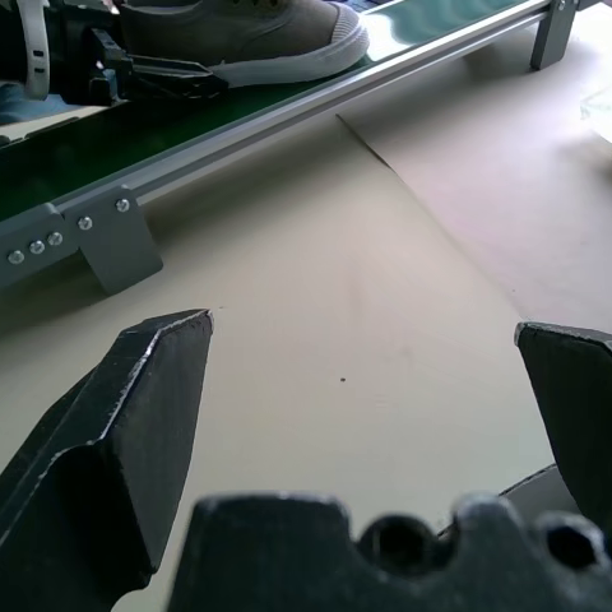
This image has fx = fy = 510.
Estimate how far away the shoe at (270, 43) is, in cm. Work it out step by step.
Physical size ≈ 14.3 cm
Edge pixels: (126, 43), (367, 43)
Apparent size = 367 - 126 = 241 px
Depth = focal length × physical size / apparent size = 510 × 14.3 / 241 = 30.3 cm
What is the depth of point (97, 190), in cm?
25.3
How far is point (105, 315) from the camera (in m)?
0.300
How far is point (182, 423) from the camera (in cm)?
8.2
